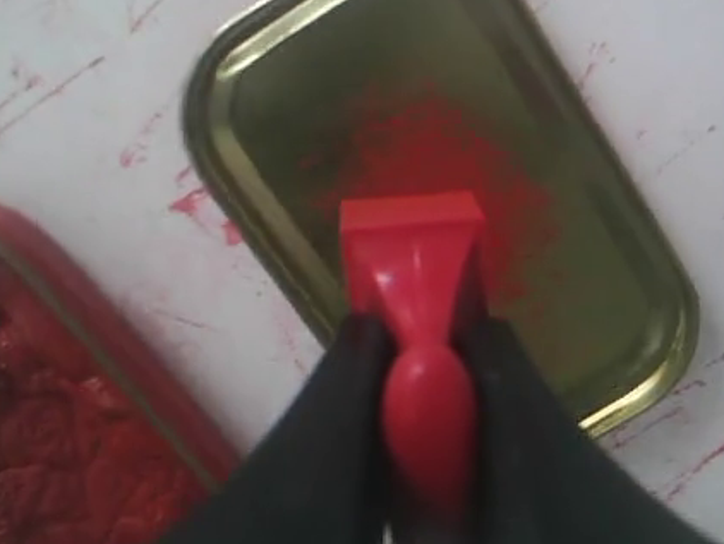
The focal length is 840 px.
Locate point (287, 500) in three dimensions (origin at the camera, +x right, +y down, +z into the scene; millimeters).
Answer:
(-7, 20, 78)

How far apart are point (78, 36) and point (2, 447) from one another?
9.9 cm

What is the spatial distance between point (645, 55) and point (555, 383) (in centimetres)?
8.4

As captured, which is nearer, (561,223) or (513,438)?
(513,438)

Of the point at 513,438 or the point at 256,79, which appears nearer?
the point at 513,438

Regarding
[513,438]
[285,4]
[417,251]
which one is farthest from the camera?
[285,4]

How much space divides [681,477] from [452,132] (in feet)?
0.36

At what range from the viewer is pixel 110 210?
205 millimetres

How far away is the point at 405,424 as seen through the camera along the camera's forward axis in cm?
9.6

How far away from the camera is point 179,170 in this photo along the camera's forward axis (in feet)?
0.66

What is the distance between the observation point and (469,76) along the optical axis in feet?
0.63

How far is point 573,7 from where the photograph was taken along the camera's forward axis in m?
0.19

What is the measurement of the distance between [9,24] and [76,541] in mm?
125

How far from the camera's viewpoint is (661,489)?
22.3cm

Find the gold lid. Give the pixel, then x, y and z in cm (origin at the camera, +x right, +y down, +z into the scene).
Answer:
[558,114], at (4.6, -3.7, 19.4)

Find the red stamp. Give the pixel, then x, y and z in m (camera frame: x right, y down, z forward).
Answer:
(417, 268), at (0.007, 0.000, 0.106)

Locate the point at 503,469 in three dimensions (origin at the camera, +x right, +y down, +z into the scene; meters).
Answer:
(0.014, 0.019, 0.084)

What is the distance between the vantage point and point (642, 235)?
0.20 metres

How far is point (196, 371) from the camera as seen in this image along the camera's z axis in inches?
8.53
